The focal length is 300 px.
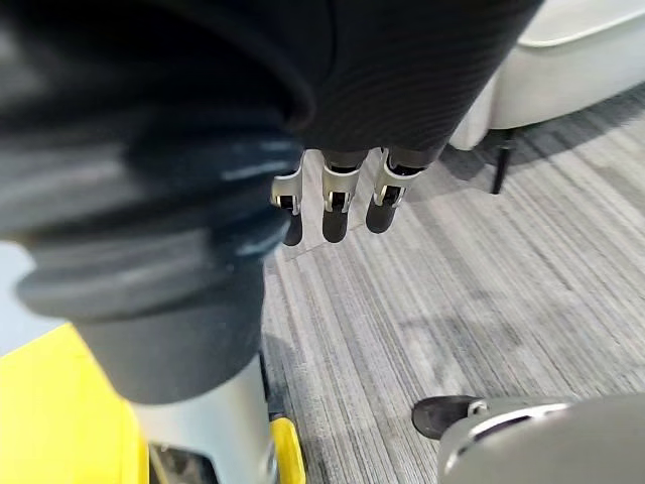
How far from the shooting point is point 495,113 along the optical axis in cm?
46.1

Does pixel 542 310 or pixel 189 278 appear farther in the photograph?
pixel 542 310

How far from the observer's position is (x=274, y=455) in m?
0.076

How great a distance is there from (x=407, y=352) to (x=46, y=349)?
1.725 feet

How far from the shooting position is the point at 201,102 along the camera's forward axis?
0.140ft

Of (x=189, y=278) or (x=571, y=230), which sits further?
(x=571, y=230)

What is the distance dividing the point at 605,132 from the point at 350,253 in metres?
0.586

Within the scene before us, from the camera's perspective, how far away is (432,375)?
53.8 cm

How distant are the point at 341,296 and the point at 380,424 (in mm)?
250

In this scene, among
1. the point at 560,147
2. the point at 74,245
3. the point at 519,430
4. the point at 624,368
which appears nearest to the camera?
the point at 74,245

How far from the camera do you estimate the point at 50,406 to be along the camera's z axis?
26.0cm

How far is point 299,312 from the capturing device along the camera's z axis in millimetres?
684

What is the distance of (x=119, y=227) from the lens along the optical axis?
0.148ft

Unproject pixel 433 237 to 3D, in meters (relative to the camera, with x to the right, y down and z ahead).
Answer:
(0.259, -0.034, 0.650)

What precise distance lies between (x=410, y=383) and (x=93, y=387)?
0.479 metres

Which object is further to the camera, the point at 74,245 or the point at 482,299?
the point at 482,299

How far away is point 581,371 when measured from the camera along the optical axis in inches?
18.58

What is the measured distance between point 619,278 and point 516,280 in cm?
15.5

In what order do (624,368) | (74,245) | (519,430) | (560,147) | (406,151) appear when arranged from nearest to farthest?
(74,245) → (406,151) → (519,430) → (624,368) → (560,147)

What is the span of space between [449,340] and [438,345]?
0.072 ft

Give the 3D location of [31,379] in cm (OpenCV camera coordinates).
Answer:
(-26.7, 12.0, 28.4)

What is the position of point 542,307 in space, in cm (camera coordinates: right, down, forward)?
(40.4, 9.4, 52.9)

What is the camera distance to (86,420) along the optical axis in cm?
24.4
